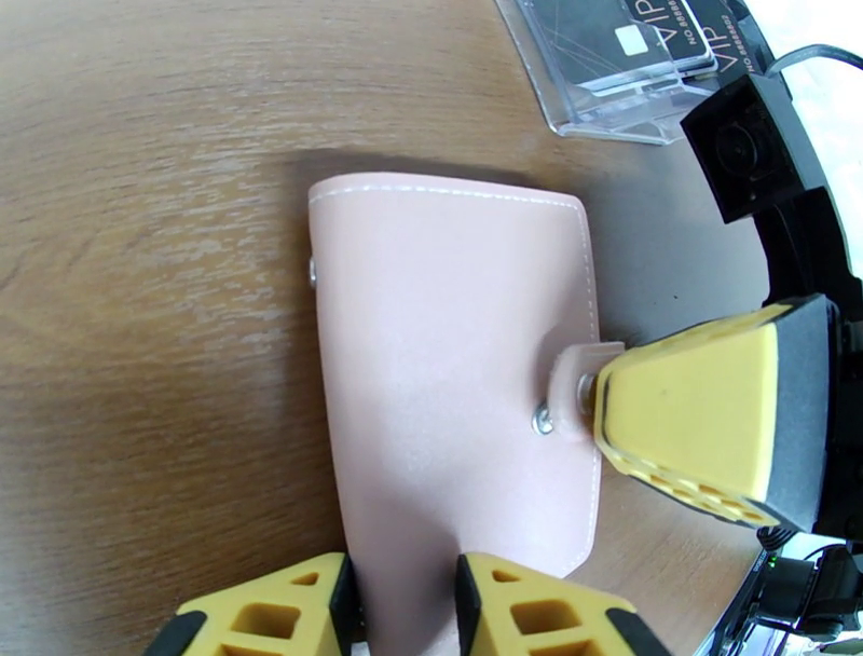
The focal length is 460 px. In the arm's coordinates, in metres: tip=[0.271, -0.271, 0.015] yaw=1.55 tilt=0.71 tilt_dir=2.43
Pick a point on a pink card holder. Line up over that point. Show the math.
Pink card holder: pixel (453, 356)
Where the gripper would land: (425, 563)
Gap right in the image ≈ 0.002 m
Gap up in the image ≈ 0.045 m
Image right, in the arm's axes = (cos(yaw), sin(yaw)) = (cos(1.55), sin(1.55)) = (0.021, 1.000)
Image up, in the arm's axes = (-sin(yaw), cos(yaw)) = (-1.000, 0.021)
Move = gap right · image right + gap up · image up = 0.002 · (0.021, 1.000) + 0.045 · (-1.000, 0.021) = (-0.045, 0.003) m
New position = tip + move = (0.271, -0.271) + (-0.045, 0.003) = (0.226, -0.268) m
Distance to move = √((-0.045)² + 0.003²) = 0.045 m
Already lined up (within 0.02 m)? 0.045 ≥ 0.02, so no
